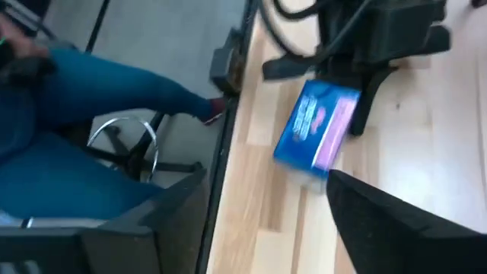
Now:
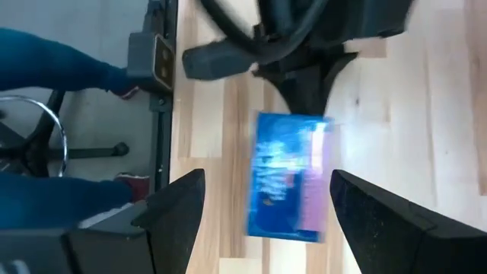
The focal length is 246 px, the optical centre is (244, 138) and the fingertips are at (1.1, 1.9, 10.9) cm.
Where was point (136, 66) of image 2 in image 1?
[215, 71]
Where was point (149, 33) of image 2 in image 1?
[228, 48]
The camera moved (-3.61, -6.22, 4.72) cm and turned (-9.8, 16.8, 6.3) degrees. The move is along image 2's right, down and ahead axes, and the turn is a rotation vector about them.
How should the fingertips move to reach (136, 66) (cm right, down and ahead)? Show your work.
In image 1: (215, 71)
Lens distortion: small
Corrected for the turn = (215, 71) rotated by (9.8, -16.8, -6.3) degrees = (121, 23)
Shift in y = 23 - 66 = -43 px
Pixels from centre = 23 - 138 = -115 px
Depth = (focal length * move down - pixels from centre * move ahead) / shift = (246 * (-6.22) - (-115) * 4.72) / (-43) = (-1530.12 - (-542.8)) / (-43) = -987.32 / (-43) = 23.0 cm
Right of the camera = (x - centre x) * depth / focal length = (136 - 244) * 23.0 / 246 = -10.1 cm
Down from the camera = (y - centre y) * depth / focal length = (66 - 138) * 23.0 / 246 = -6.7 cm
From the fingertips = (right, down, depth) - fingertips = (-10.1, -6.7, 23.0) - (1.1, 1.9, 10.9) = (-11.2, -8.6, 12.1) cm
Between the fingers? no
